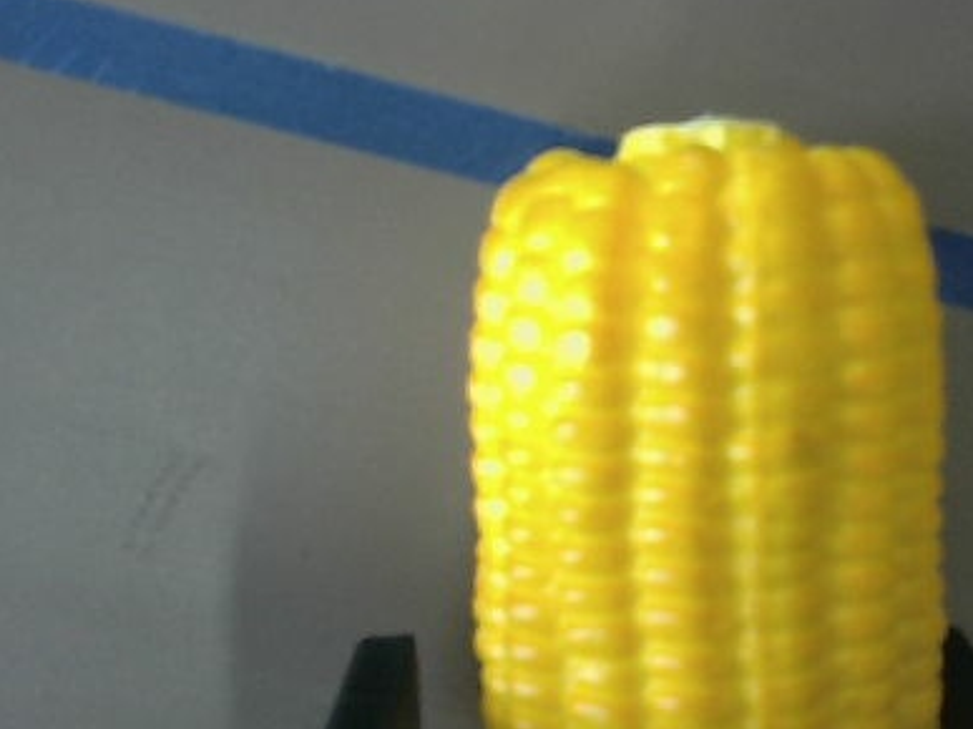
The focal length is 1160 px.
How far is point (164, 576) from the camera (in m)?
0.149
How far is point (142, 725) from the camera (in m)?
0.149
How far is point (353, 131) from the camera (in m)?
0.150
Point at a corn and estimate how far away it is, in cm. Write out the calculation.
Position in the image: (712, 491)
Opposite edges: (474, 497), (942, 492)
Apparent size = √((942 − 474)² + (497 − 492)²) = 468 px
True size ≈ 5.0 cm
Depth = focal length × true size / apparent size = 1160 × 5.0 / 468 = 12.4 cm
